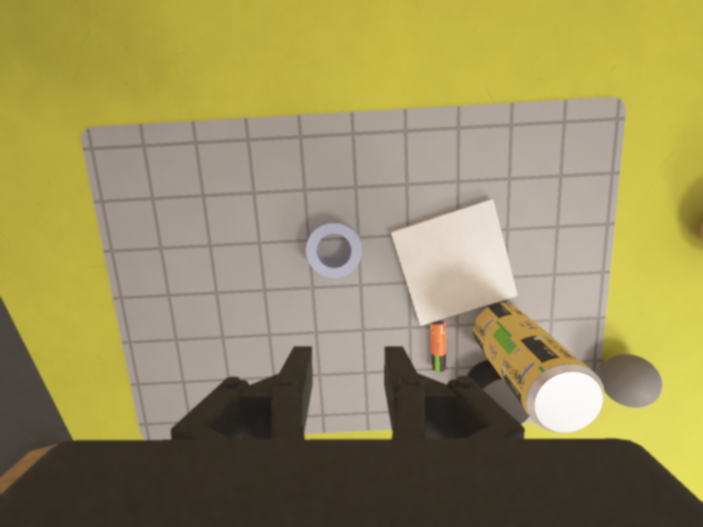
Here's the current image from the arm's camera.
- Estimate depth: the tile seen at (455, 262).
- 38 centimeters
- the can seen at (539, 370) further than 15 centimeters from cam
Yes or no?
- yes
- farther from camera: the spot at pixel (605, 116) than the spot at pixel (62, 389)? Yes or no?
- no
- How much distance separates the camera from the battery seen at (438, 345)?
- 39 centimeters
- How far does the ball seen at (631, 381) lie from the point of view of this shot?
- 37 centimeters
